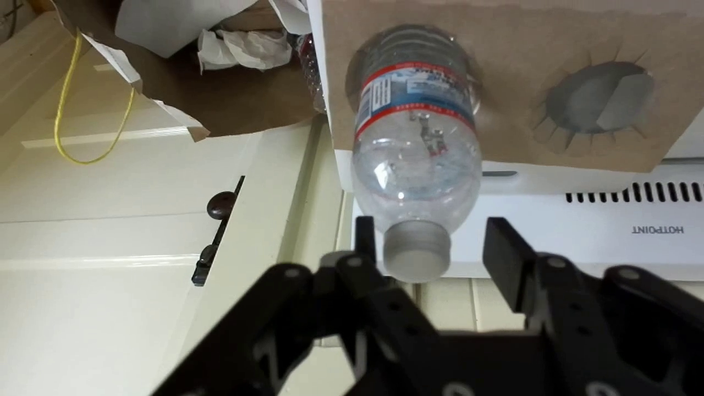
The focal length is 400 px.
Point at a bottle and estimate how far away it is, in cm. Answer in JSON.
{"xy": [416, 164], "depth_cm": 17.1}
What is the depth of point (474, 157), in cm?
17.9
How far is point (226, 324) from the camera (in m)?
0.10
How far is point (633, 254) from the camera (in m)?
0.39
